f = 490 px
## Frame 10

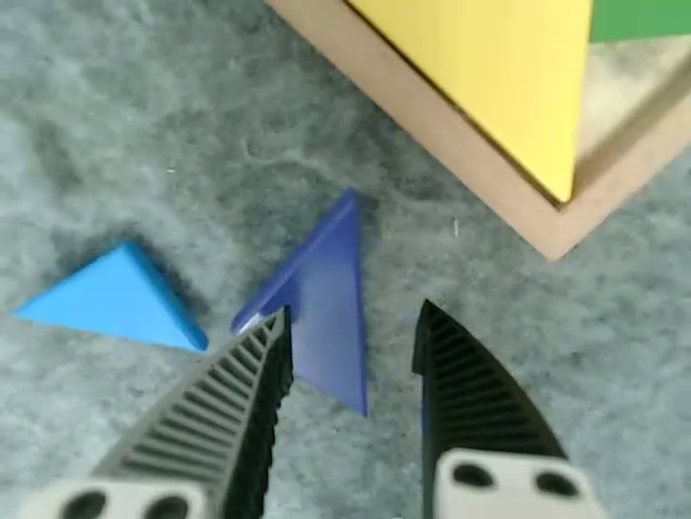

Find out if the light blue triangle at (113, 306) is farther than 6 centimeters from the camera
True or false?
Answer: True.
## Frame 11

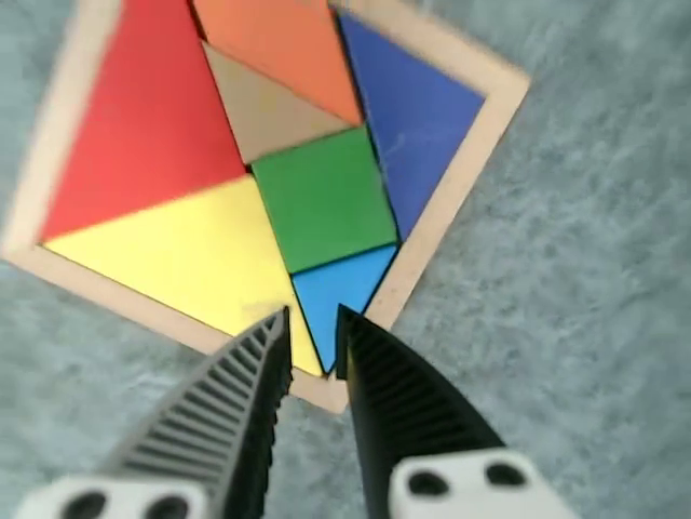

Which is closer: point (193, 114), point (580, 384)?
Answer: Point (193, 114).
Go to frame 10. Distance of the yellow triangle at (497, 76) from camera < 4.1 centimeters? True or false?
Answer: False.
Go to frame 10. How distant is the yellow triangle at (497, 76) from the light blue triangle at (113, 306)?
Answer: 10.6 centimeters.
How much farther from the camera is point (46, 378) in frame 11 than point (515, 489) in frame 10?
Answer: 10.5 centimeters.
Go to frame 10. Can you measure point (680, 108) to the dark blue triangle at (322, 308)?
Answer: 9.4 centimeters.
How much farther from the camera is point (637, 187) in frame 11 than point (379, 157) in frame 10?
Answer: 3.5 centimeters.
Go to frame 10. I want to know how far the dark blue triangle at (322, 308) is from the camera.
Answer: 13.0 centimeters.
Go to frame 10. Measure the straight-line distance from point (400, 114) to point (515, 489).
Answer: 7.3 centimeters.
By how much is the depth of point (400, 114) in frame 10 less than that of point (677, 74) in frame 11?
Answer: 3.6 centimeters.
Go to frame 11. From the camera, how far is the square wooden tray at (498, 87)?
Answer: 13.6 centimeters.
